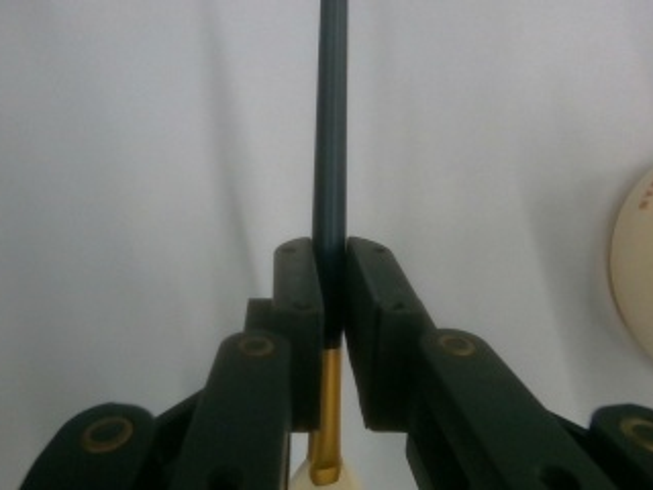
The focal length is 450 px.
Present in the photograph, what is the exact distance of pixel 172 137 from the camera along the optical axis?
0.161m

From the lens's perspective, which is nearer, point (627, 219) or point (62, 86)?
point (62, 86)

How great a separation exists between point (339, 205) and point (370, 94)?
0.103 meters

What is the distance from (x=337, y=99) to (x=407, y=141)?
96 mm

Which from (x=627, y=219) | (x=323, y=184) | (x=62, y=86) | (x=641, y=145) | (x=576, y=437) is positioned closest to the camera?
(x=576, y=437)

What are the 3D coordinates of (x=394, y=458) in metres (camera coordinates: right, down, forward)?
(0.025, 0.081, 0.170)

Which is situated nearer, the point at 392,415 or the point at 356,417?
the point at 392,415

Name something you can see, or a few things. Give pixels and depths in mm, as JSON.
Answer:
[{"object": "thin dark brush", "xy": [329, 131], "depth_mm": 92}]

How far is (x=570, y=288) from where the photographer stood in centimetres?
19.4

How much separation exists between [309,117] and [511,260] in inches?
3.97

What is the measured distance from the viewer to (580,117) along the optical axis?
0.661 ft

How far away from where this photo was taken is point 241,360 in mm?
63

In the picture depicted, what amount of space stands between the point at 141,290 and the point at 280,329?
10.1 centimetres

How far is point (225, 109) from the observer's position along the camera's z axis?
0.166m

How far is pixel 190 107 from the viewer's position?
0.536 feet

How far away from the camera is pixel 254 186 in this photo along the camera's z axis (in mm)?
167

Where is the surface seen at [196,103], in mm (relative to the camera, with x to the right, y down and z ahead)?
(-49, -54, 164)

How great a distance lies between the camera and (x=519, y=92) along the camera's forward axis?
196 millimetres
